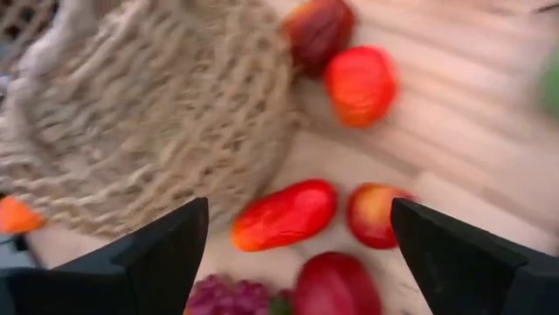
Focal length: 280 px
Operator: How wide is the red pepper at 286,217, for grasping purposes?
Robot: 0.051 metres.
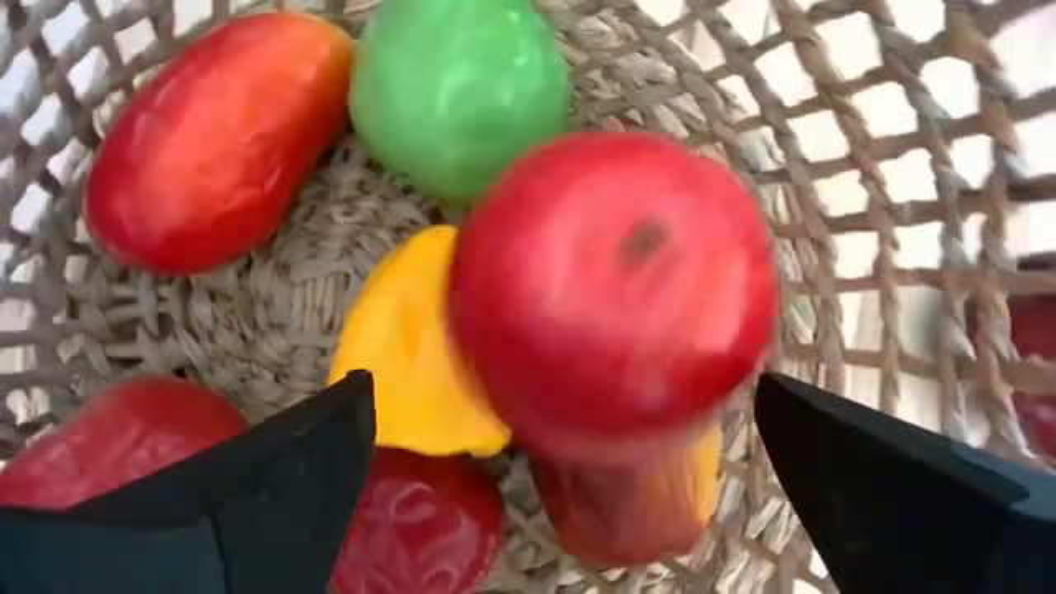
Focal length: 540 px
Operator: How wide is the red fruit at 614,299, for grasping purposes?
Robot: 0.078 metres.
